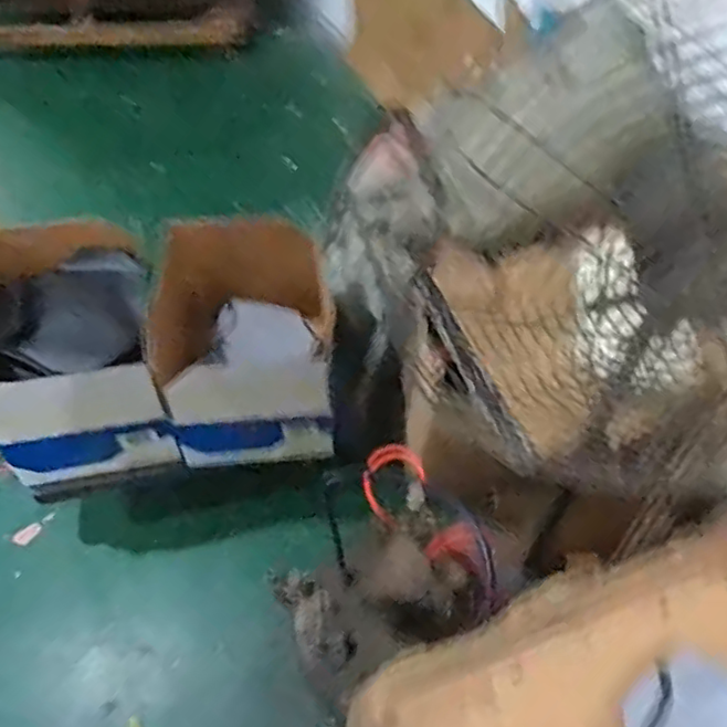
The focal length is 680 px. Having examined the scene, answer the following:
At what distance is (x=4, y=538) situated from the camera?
1688 mm

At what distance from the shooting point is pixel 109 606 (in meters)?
1.59

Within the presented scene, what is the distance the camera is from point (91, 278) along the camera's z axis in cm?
154.2

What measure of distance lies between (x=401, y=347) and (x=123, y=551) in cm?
83.8

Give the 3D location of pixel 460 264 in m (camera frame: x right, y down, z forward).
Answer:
(0.207, -0.207, 1.441)

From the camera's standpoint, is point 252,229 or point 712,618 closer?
point 712,618

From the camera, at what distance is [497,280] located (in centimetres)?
142.9

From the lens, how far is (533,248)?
1399 mm

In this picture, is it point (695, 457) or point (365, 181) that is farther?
point (365, 181)

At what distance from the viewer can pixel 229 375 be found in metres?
1.43

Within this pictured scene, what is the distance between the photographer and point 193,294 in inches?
66.55

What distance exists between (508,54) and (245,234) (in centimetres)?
88.9

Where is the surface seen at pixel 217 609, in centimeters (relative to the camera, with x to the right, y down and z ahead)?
(-33.0, 55.9, 153.0)

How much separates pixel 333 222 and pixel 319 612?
1002mm

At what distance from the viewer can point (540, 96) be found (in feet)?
4.39

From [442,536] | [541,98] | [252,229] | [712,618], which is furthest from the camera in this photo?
[252,229]

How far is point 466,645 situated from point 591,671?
0.14m

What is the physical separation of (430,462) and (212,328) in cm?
69.7

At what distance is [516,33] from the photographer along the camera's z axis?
1903 millimetres

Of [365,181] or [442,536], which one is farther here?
[365,181]

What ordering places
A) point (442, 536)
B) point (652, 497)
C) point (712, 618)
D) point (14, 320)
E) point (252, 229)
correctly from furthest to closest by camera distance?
point (252, 229) → point (14, 320) → point (442, 536) → point (652, 497) → point (712, 618)

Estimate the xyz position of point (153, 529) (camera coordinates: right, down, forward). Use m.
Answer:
(-0.495, 0.396, 1.625)

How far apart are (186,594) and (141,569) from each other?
0.14 meters
